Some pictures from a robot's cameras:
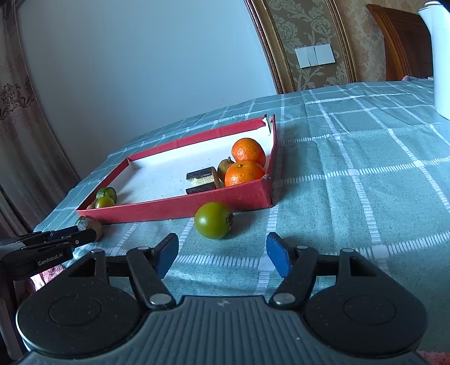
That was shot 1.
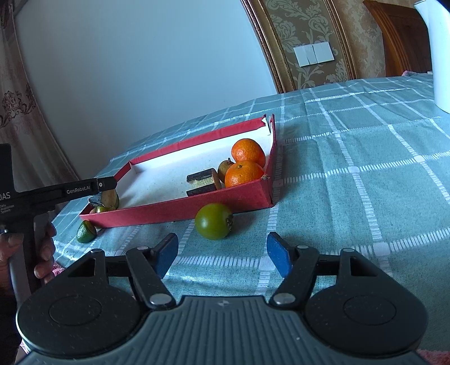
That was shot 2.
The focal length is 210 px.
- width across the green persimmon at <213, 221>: 3.4 centimetres
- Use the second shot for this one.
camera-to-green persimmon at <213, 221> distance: 17.8 centimetres
